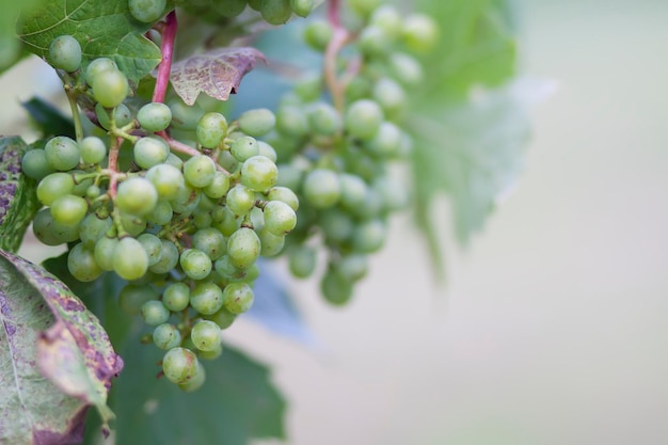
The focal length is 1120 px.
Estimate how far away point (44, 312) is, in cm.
35.3
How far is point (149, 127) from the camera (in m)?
0.35
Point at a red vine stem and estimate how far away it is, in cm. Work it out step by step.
Position in the image: (165, 58)
Edges: (158, 101), (173, 11)
Size in the image = sqrt((173 - 158)**2 + (101 - 11)**2) = 91 px
Actual size ~ 3.1 cm
Distance from the camera = focal length * actual size / size in the image = 1120 * 3.1 / 91 = 38.2 cm
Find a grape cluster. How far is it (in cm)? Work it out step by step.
Position in the image: (163, 209)
Edges: (58, 40), (231, 321)
Size in the image = sqrt((231 - 58)**2 + (321 - 40)**2) = 330 px
Actual size ~ 10.6 cm
Distance from the camera = focal length * actual size / size in the image = 1120 * 10.6 / 330 = 36.0 cm
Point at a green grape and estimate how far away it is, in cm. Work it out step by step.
Position in the image: (129, 259)
Edges: (126, 237), (133, 279)
Size in the image = sqrt((133 - 126)**2 + (279 - 237)**2) = 43 px
Actual size ~ 1.3 cm
Distance from the camera = focal length * actual size / size in the image = 1120 * 1.3 / 43 = 33.9 cm
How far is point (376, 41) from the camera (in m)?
0.52
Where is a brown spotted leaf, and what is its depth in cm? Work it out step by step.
Position in the image: (212, 73)
Edges: (172, 85), (264, 56)
Size in the image = sqrt((264 - 172)**2 + (85 - 56)**2) = 96 px
Actual size ~ 3.2 cm
Distance from the camera = focal length * actual size / size in the image = 1120 * 3.2 / 96 = 37.3 cm
